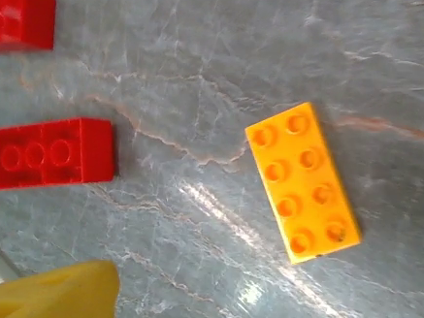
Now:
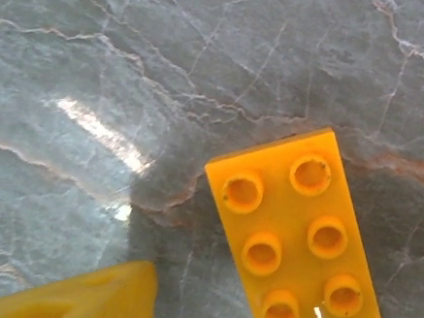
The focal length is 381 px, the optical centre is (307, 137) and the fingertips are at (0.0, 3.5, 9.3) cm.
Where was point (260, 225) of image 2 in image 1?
[272, 154]
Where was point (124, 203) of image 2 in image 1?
[210, 161]
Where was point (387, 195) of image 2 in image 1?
[351, 141]
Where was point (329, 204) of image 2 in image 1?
[308, 138]
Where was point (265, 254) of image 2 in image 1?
[276, 171]
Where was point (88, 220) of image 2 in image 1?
[193, 172]
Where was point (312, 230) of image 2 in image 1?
[299, 153]
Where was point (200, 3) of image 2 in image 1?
[243, 52]
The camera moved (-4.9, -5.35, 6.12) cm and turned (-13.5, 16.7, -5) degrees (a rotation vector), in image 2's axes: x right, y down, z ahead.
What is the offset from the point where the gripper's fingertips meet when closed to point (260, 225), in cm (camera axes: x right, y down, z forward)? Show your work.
Match in image 1: (272, 154)
Lens distortion: small
With the camera's turn undone = (272, 154) rotated by (13.5, -16.7, 5) degrees = (154, 52)
Parallax in y = 52 - 225 = -173 px
Pixels from centre = 52 - 137 = -85 px
Depth = (focal length · move down - pixels from centre · move ahead) / parallax = (381 · (-5.35) - (-85) · 6.12) / (-173) = (-2038.35 - (-520.2)) / (-173) = -1518.15 / (-173) = 8.8 cm
Right of the camera = (x - centre x) · depth / focal length = (260 - 307) · 8.8 / 381 = -1.1 cm
Down from the camera = (y - centre y) · depth / focal length = (225 - 137) · 8.8 / 381 = 2.0 cm
From the fingertips = (right, down, depth) - fingertips = (-1.1, 2.0, 8.8) - (0.0, 3.5, 9.3) = (-1.1, -1.5, -0.5) cm
Between the fingers? maybe
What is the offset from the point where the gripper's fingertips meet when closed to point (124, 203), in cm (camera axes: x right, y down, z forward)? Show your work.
Match in image 1: (210, 161)
Lens distortion: small
With the camera's turn undone = (210, 161) rotated by (13.5, -16.7, 5) degrees = (77, 52)
Parallax in y = 52 - 203 = -151 px
Pixels from centre = 52 - 137 = -85 px
Depth = (focal length · move down - pixels from centre · move ahead) / parallax = (381 · (-5.35) - (-85) · 6.12) / (-151) = (-2038.35 - (-520.2)) / (-151) = -1518.15 / (-151) = 10.1 cm
Right of the camera = (x - centre x) · depth / focal length = (124 - 307) · 10.1 / 381 = -4.9 cm
Down from the camera = (y - centre y) · depth / focal length = (203 - 137) · 10.1 / 381 = 1.7 cm
From the fingertips = (right, down, depth) - fingertips = (-4.9, 1.7, 10.1) - (0.0, 3.5, 9.3) = (-4.9, -1.8, 0.8) cm
Between the fingers? maybe
